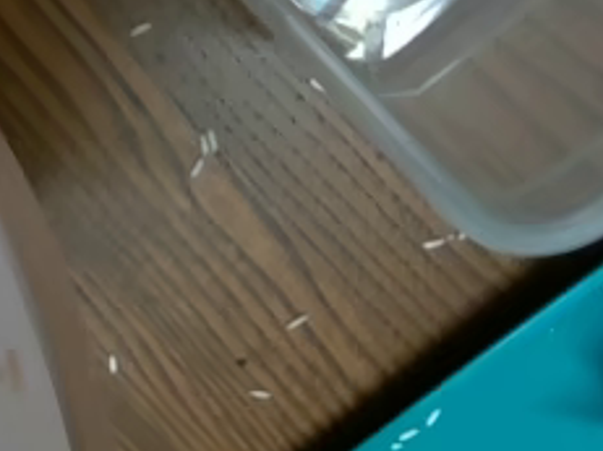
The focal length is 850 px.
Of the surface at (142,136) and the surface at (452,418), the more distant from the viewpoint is the surface at (452,418).
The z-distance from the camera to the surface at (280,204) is 24.9 cm.
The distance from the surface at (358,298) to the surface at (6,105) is 11.9 cm.
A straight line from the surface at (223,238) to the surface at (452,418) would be 9.9 cm long.
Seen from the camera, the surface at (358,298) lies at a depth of 26.6 cm.
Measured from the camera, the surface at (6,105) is 22.0 cm away.
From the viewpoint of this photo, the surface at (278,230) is 25.2 cm away.
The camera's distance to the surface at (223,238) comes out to 24.9 cm.
